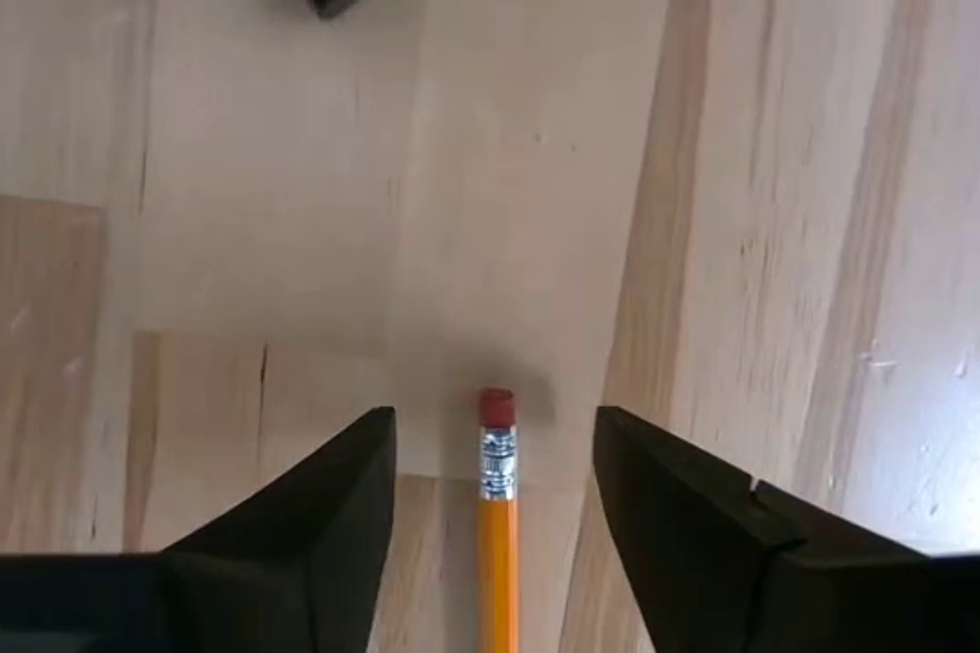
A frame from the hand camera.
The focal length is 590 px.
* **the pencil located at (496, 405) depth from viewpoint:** 112 mm
